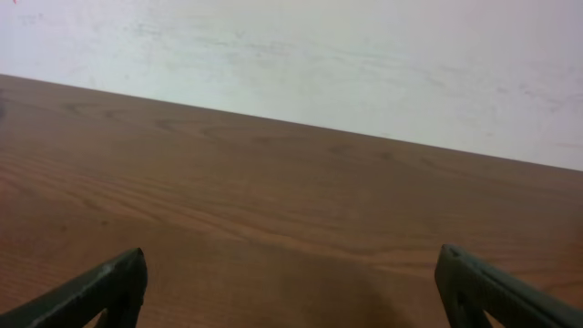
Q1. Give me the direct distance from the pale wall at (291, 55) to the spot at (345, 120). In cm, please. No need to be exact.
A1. 16 cm

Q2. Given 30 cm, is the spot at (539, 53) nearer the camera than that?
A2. no

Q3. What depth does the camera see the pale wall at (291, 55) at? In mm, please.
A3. 539 mm

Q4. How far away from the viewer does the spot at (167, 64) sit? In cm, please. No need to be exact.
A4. 59 cm

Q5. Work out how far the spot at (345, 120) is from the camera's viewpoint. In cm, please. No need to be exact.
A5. 58 cm

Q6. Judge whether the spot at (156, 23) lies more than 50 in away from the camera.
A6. no

